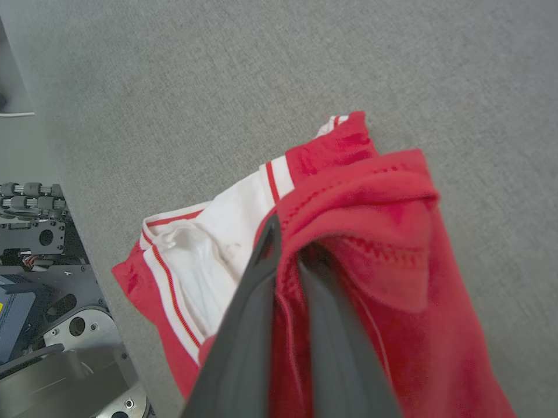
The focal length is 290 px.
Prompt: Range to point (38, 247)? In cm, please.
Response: 40.6 cm.

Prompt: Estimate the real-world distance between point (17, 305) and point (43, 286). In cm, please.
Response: 3.7 cm.

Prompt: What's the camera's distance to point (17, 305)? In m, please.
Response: 0.392 m.

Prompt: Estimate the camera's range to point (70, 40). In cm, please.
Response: 24.2 cm.

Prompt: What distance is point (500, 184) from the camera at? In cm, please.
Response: 16.4 cm.

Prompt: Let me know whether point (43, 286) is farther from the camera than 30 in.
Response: Nope.

